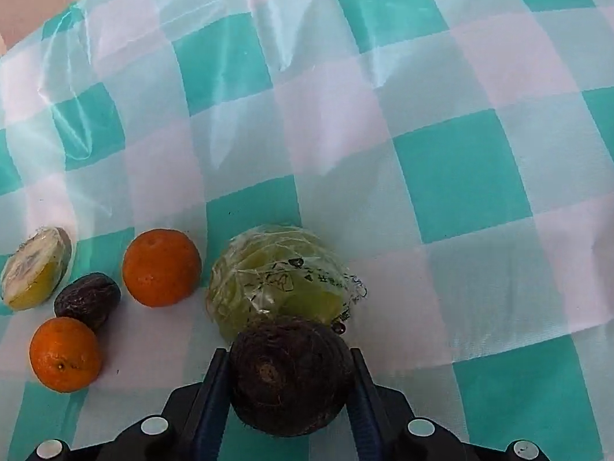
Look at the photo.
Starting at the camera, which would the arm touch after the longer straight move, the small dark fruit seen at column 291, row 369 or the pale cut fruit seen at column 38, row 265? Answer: the pale cut fruit
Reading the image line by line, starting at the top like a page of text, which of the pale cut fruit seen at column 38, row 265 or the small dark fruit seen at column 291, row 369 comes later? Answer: the small dark fruit
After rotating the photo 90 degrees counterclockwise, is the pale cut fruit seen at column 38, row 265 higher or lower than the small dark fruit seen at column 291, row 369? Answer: lower
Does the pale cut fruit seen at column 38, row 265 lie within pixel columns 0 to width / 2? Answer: yes
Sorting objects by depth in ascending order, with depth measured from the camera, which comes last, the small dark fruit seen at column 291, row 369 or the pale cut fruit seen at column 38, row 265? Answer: the pale cut fruit
